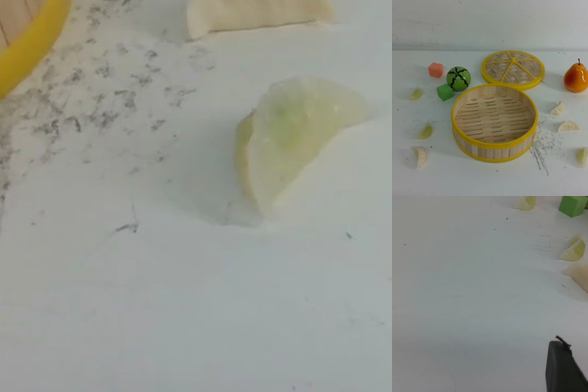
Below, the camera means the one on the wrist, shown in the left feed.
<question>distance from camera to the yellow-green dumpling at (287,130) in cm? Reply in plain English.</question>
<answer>Maybe 31.7 cm.</answer>
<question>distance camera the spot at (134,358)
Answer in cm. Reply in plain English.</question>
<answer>The depth is 28.1 cm.</answer>
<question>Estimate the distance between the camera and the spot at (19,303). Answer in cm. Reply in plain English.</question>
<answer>I'd say 30.8 cm.</answer>
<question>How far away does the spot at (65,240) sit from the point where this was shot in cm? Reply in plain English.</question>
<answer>Close to 32.5 cm.</answer>
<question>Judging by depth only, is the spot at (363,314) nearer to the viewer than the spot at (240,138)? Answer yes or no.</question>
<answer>yes</answer>
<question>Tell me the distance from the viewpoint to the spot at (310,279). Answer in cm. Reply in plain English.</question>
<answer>About 28.6 cm.</answer>
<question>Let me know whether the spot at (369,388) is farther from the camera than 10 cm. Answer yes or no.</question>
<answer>yes</answer>
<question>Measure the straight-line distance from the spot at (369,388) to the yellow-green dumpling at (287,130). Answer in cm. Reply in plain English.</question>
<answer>The distance is about 9.8 cm.</answer>
